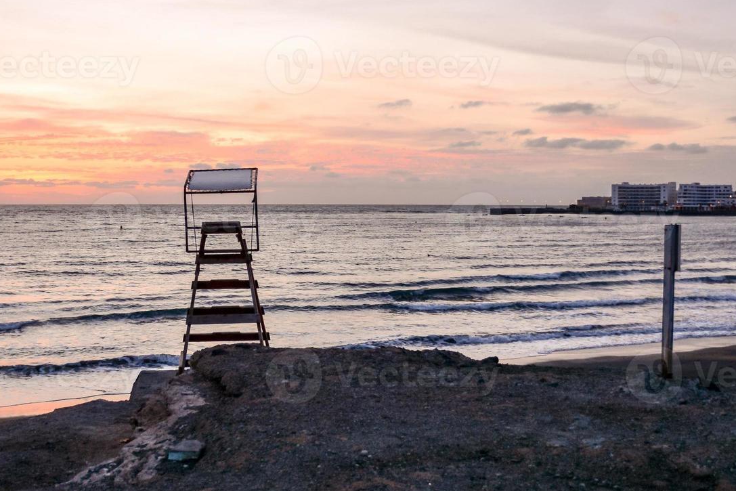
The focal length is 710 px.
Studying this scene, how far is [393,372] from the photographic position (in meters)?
9.76

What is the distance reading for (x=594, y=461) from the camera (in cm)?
650

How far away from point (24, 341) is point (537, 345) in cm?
1444

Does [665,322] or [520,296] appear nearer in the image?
[665,322]

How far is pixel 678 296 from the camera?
29498 mm

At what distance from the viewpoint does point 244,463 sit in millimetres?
6720

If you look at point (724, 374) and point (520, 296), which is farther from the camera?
point (520, 296)

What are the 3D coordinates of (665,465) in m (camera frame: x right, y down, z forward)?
(2.64, 1.95, 6.40)

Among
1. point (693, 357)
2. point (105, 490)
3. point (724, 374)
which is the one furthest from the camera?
point (693, 357)

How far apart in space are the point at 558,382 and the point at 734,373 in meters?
7.08

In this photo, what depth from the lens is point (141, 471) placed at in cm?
690

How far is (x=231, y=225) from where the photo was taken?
11.9m

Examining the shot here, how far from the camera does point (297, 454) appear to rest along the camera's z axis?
22.4 feet

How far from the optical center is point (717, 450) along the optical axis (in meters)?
6.62

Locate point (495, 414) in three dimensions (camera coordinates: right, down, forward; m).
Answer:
(1.42, 1.88, 7.92)

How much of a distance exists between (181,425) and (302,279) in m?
27.5

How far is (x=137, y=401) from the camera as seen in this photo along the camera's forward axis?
10.8 meters

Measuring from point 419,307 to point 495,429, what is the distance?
19855mm

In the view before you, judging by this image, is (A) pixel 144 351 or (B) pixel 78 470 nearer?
(B) pixel 78 470

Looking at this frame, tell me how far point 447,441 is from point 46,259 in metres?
44.7

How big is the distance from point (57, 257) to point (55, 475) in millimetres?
44219

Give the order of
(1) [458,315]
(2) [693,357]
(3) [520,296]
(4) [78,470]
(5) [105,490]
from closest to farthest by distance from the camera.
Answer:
(5) [105,490], (4) [78,470], (2) [693,357], (1) [458,315], (3) [520,296]

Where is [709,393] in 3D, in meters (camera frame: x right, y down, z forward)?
(4.00, 1.73, 8.47)
